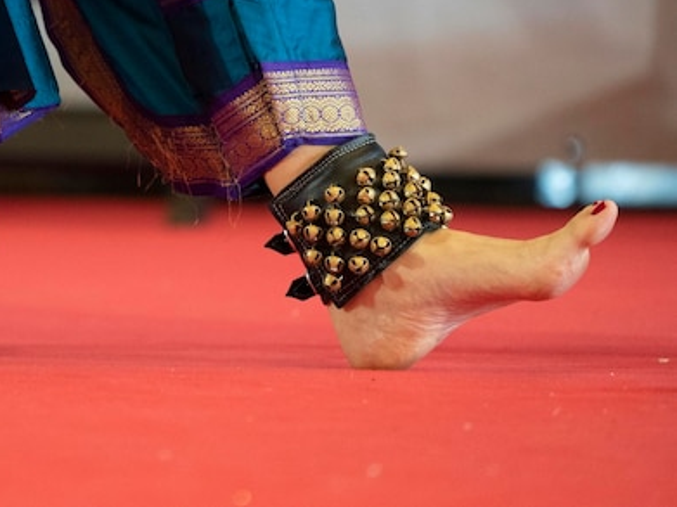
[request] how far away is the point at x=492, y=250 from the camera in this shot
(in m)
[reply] 1.86 meters.
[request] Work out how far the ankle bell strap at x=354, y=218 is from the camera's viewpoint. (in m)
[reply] 1.89 meters.
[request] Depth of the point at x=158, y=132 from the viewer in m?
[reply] 2.10 meters.
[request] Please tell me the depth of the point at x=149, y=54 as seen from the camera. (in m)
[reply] 2.09 meters.
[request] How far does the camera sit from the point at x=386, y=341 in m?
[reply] 1.89 meters.
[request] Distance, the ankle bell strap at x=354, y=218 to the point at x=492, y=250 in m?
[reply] 0.11 meters.
